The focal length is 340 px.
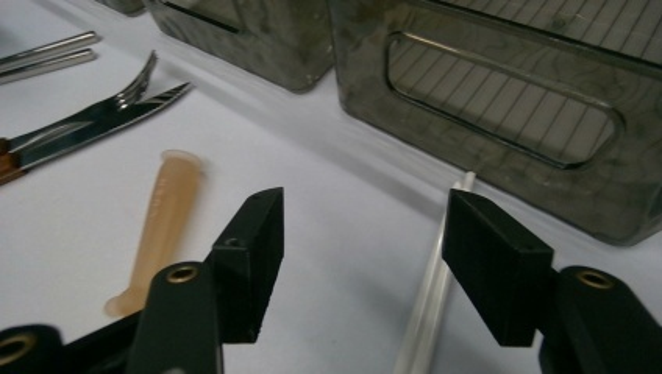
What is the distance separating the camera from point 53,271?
6.37 inches

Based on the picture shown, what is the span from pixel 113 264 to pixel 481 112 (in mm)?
199

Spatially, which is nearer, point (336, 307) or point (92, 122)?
point (336, 307)

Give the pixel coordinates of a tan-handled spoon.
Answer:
[160, 226]

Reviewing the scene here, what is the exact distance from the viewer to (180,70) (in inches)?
9.09

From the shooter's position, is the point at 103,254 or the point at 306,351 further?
the point at 103,254

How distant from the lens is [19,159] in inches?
7.74

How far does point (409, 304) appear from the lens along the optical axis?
0.13m

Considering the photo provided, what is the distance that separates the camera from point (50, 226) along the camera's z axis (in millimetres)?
177

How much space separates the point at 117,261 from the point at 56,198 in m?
0.06

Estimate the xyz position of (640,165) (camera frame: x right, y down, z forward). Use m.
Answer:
(0.097, -0.007, 0.105)

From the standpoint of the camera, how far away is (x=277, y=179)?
17.4cm

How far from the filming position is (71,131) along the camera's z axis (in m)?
0.21

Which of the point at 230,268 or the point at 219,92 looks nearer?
the point at 230,268

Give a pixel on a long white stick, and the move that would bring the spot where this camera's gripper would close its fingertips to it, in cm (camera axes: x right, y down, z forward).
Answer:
(430,310), offset (3.0, 4.1, 1.9)

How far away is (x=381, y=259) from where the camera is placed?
0.14 m

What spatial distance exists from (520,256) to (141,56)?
274mm

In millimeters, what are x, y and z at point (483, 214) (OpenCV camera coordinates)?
(37, 7, 82)

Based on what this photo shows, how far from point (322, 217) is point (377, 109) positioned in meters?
0.06
